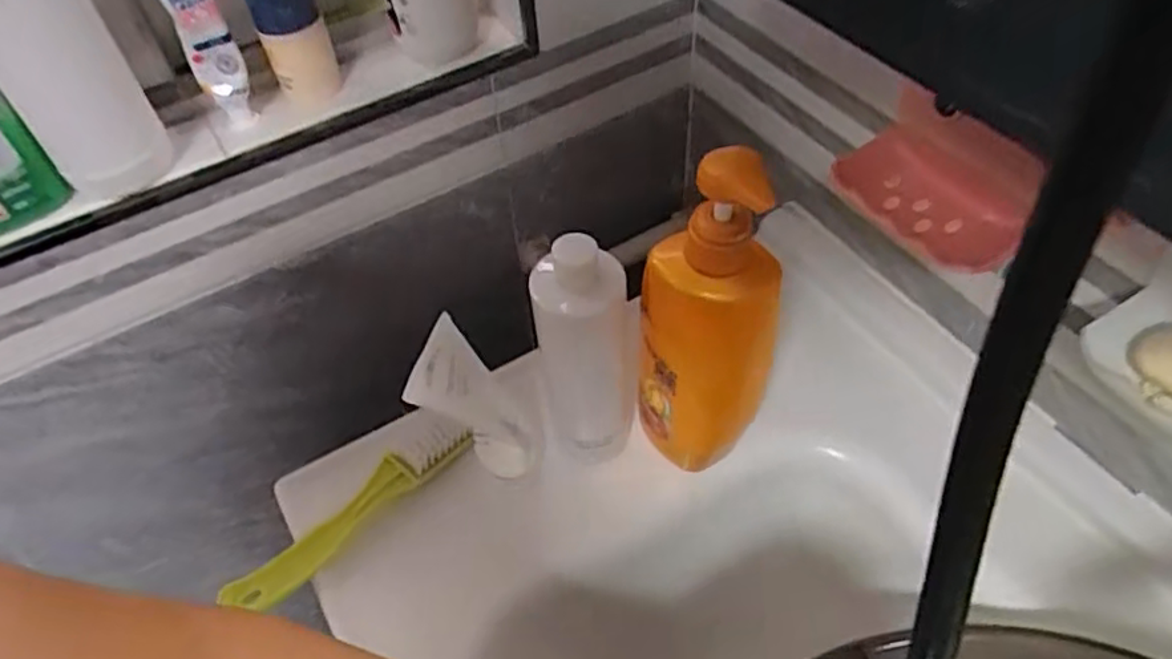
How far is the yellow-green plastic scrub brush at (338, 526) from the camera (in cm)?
57.2
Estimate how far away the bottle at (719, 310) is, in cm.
50.7
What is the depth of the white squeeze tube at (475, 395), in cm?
53.8
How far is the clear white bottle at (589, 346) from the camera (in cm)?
55.1
